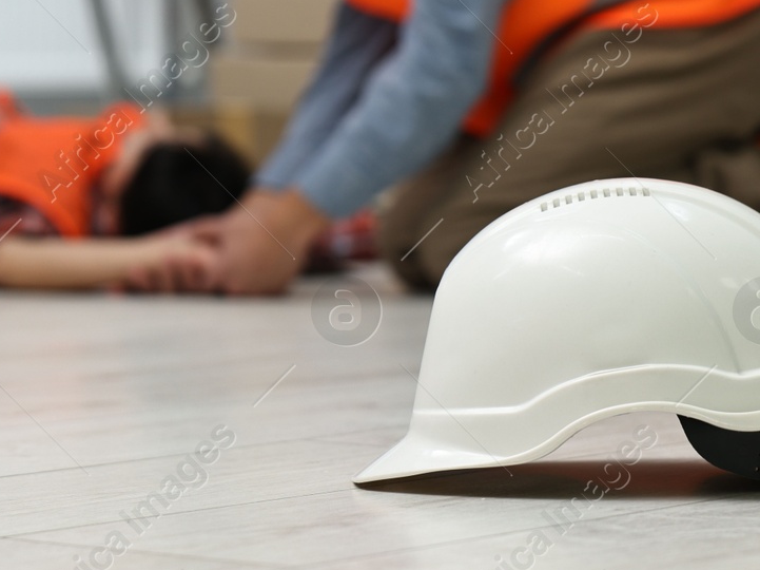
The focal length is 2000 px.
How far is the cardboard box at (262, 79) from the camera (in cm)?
355.7
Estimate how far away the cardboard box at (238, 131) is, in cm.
340.2
